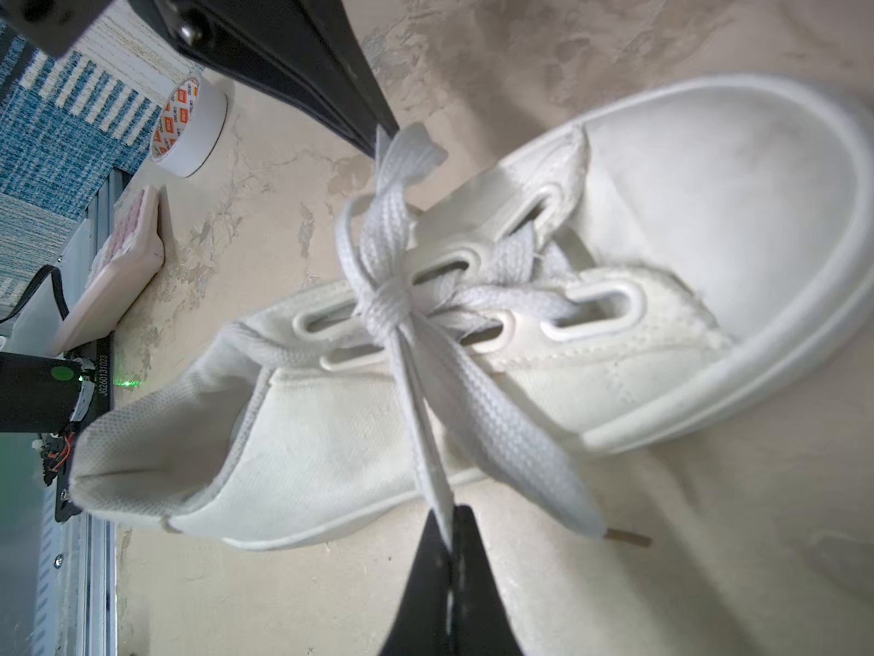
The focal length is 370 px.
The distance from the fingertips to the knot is 5.8cm.
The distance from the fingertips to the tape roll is 39.8cm.
